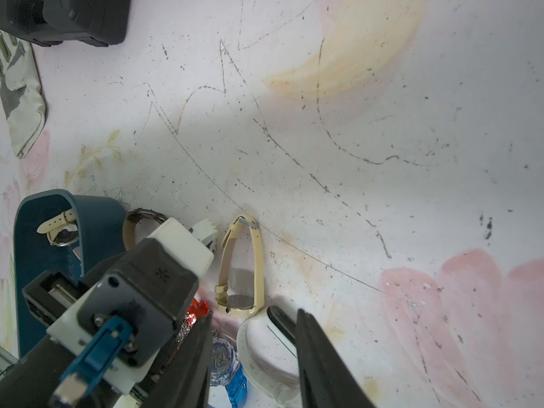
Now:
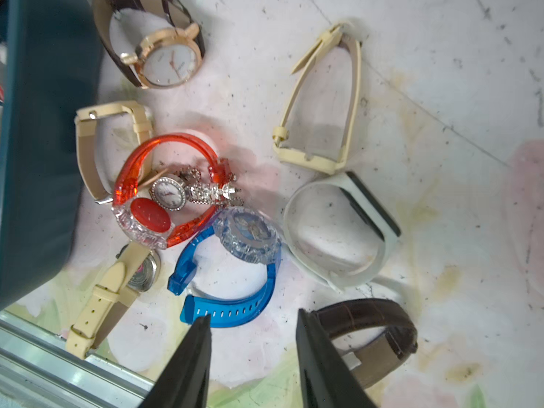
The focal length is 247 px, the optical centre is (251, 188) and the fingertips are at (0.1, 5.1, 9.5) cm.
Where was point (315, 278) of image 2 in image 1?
[265, 393]
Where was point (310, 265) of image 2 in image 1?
[261, 382]
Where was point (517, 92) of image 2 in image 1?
[363, 235]
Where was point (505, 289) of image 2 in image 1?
[418, 398]
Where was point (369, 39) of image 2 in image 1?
[264, 214]
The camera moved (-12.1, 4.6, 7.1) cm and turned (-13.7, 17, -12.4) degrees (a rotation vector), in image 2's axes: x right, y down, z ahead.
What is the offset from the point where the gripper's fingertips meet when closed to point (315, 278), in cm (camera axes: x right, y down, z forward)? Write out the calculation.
Same point in image 1: (265, 393)
Lens distortion: small
Without the rotation = (265, 393) rotated by (13.7, -17, 12.4) degrees = (160, 307)
Parallax in x = 160 - 315 = -155 px
Pixels from centre = 160 - 251 = -91 px
Depth = (focal length * move right - pixels from centre * move ahead) / parallax = (247 * (-12.1) - (-91) * 7.1) / (-155) = (-2988.7 - (-646.1)) / (-155) = -2342.6 / (-155) = 15.1 cm
Right of the camera: about 4.0 cm
Down from the camera: about 5.1 cm
Offset = (right, down, depth) - fingertips = (4.0, 5.1, 15.1) - (0.1, 5.1, 9.5) = (3.9, 0.0, 5.6) cm
Between the fingers? no
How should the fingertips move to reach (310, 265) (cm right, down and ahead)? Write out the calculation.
Same point in image 1: (261, 382)
Lens distortion: small
Without the rotation = (261, 382) rotated by (13.7, -17, 12.4) degrees = (157, 298)
Parallax in x = 157 - 310 = -153 px
Pixels from centre = 157 - 251 = -94 px
Depth = (focal length * move right - pixels from centre * move ahead) / parallax = (247 * (-12.1) - (-94) * 7.1) / (-153) = (-2988.7 - (-667.4)) / (-153) = -2321.3 / (-153) = 15.2 cm
Right of the camera: about 3.7 cm
Down from the camera: about 4.4 cm
Offset = (right, down, depth) - fingertips = (3.7, 4.4, 15.2) - (0.1, 5.1, 9.5) = (3.6, -0.7, 5.7) cm
Between the fingers? no
